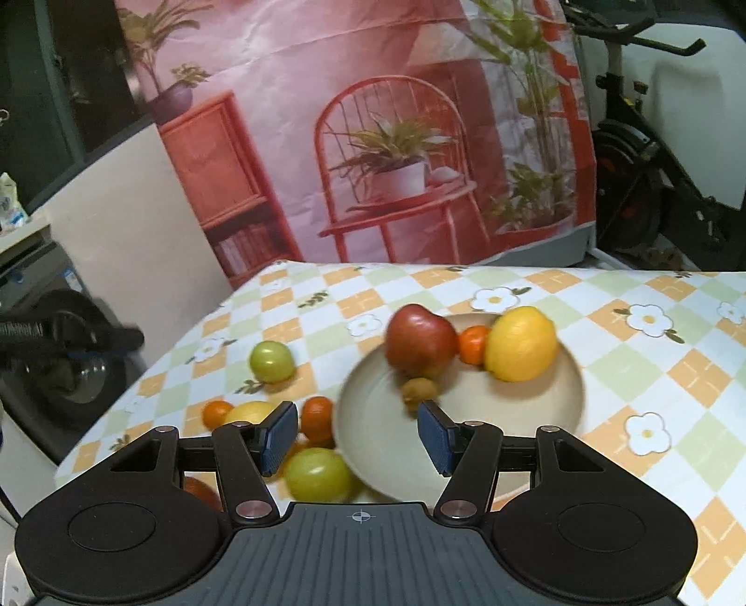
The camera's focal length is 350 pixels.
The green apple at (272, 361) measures 5.0 cm across.
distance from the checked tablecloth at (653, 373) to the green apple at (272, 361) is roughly 36.5 cm
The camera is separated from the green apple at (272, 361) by 35.0 cm.
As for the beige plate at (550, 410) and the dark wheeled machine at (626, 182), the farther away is the dark wheeled machine.
